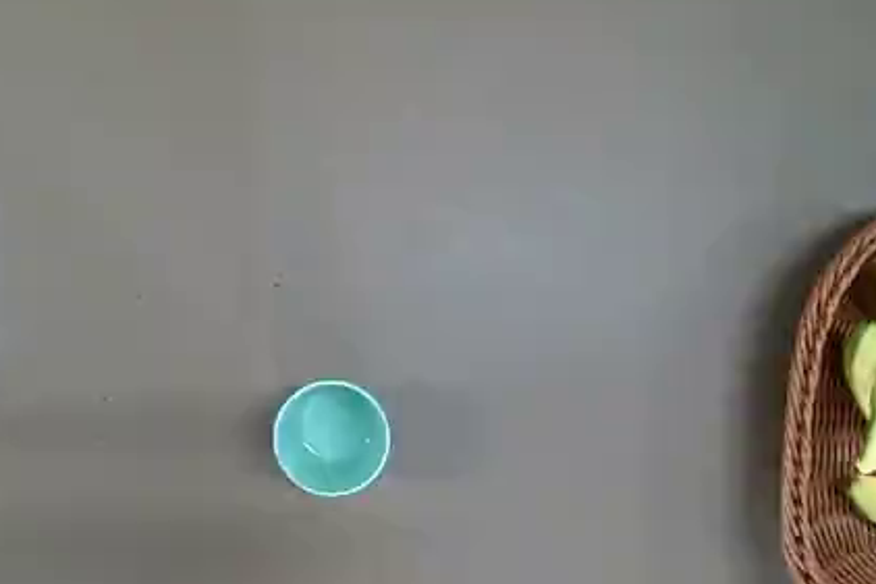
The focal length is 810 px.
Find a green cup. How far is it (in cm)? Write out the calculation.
Location: (331, 429)
Edges: (272, 438), (389, 438)
Size in the image = 389 − 272 = 117 px
True size ≈ 8.1 cm
Distance = focal length × true size / size in the image = 810 × 8.1 / 117 = 56.1 cm
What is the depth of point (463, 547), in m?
0.621
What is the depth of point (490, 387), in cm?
61.2
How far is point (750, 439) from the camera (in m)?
0.615
